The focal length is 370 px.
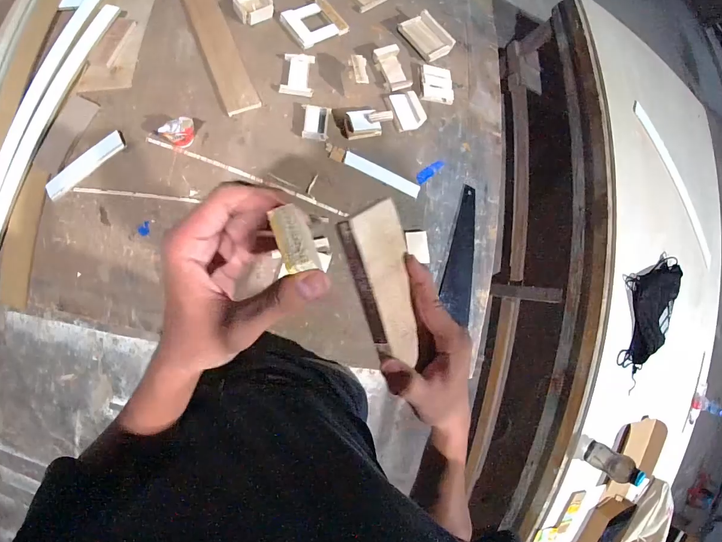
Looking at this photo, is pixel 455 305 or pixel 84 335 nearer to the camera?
pixel 455 305

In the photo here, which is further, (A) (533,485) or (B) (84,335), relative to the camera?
(B) (84,335)

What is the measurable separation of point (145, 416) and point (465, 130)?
77.9 cm

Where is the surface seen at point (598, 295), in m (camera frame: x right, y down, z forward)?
(0.692, 0.066, 0.909)

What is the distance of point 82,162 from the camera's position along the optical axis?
0.535 m

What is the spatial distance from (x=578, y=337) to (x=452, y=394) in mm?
874

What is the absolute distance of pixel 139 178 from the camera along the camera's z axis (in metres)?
0.589

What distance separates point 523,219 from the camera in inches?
56.44

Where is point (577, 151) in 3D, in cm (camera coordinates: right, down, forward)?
(75.0, -39.4, 105.8)

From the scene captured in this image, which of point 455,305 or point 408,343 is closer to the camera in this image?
point 408,343

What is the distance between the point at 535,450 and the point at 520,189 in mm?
1020

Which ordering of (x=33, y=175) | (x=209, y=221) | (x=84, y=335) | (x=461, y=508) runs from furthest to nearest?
(x=84, y=335) → (x=33, y=175) → (x=461, y=508) → (x=209, y=221)

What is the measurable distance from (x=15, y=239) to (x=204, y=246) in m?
0.647

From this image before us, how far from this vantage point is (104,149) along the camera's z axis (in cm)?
55.0

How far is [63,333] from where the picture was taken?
42.29 inches

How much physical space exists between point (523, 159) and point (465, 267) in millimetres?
980

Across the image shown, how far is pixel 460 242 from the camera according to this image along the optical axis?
2.416 feet

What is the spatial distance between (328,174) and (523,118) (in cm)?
117.4

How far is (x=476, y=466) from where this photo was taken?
4.566 ft

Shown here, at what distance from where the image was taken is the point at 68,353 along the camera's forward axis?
1091 millimetres

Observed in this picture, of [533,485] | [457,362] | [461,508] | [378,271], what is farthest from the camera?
[533,485]

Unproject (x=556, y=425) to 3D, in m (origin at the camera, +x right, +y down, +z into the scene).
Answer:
(0.617, 0.453, 0.948)

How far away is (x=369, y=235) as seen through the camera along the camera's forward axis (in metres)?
0.268
